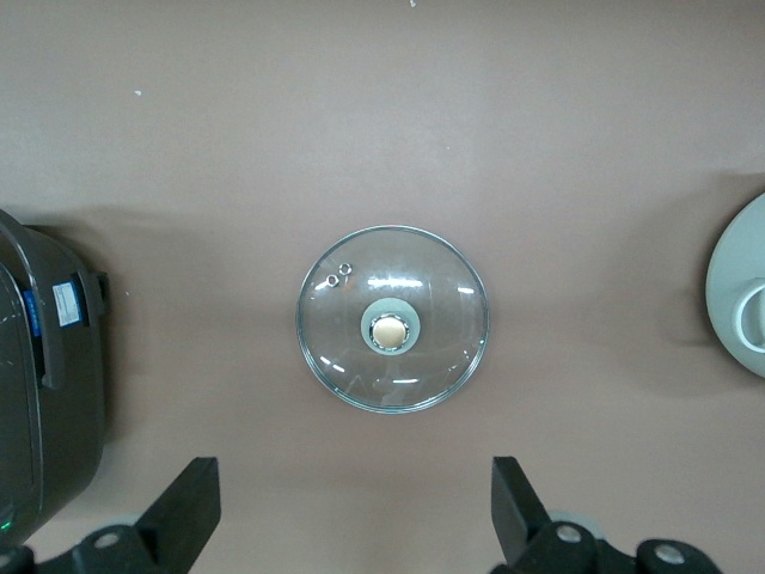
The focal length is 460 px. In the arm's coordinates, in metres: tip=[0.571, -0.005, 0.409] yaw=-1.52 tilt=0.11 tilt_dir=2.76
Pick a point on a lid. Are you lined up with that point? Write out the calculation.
Lid: pixel (395, 305)
Where the gripper would land: (393, 279)
Gap right in the picture ≈ 0.002 m
Gap up in the picture ≈ -0.026 m
Picture right, in the arm's axes = (cos(yaw), sin(yaw)) = (cos(-1.52), sin(-1.52)) = (0.051, -0.999)
Picture up, in the arm's axes = (-sin(yaw), cos(yaw)) = (0.999, 0.051)
Move = gap right × picture right + gap up × picture up = 0.002 × (0.051, -0.999) + (-0.026) × (0.999, 0.051) = (-0.026, -0.003) m
New position = tip + move = (0.571, -0.005) + (-0.026, -0.003) = (0.545, -0.008) m
Length of the move = √((-0.026)² + (-0.003)²) = 0.026 m
Lined up (within 0.02 m)? 0.026 ≥ 0.02, so no
